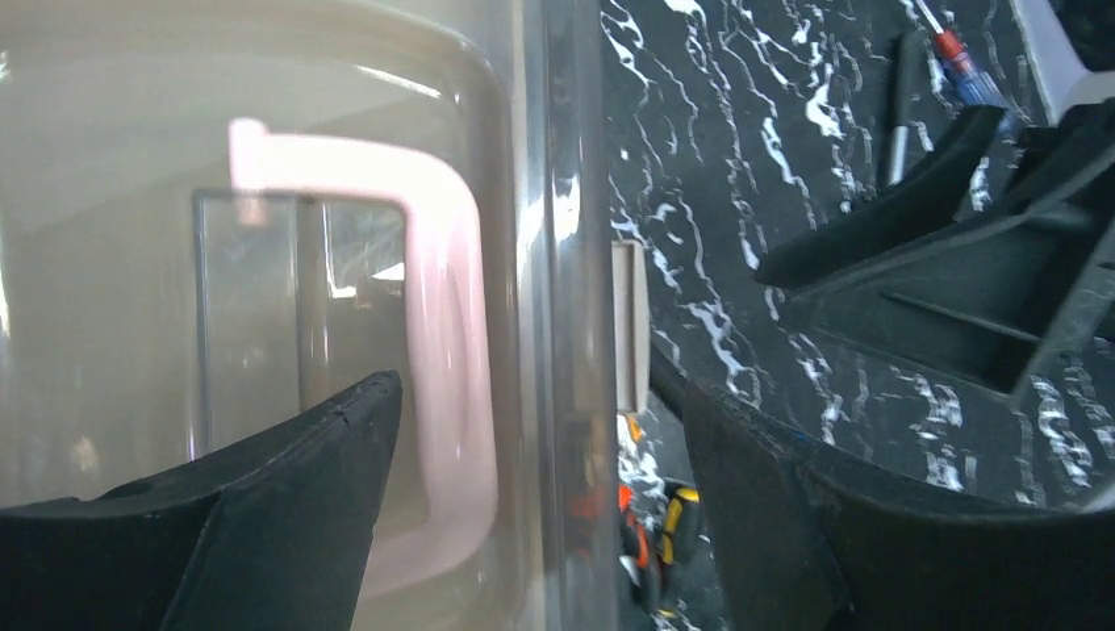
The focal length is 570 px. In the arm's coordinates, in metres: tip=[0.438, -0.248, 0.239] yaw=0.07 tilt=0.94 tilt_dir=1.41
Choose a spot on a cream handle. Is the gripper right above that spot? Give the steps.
Cream handle: at (447, 330)
Going straight down, the gripper lands at: (438, 358)
Offset right in the image ≈ -0.023 m
Offset up in the image ≈ 0.015 m
Image right, in the arm's axes = (cos(yaw), sin(yaw)) = (cos(0.07), sin(0.07)) = (0.998, 0.070)
Image up, in the arm's axes = (-sin(yaw), cos(yaw)) = (-0.070, 0.998)
Move = offset right × image right + offset up × image up = -0.023 × (0.998, 0.070) + 0.015 × (-0.070, 0.998) = (-0.024, 0.013) m
New position = tip + move = (0.438, -0.248) + (-0.024, 0.013) = (0.414, -0.235) m
Length of the move = √((-0.024)² + 0.013²) = 0.027 m
Lined up (within 0.02 m)? 0.027 ≥ 0.02, so no
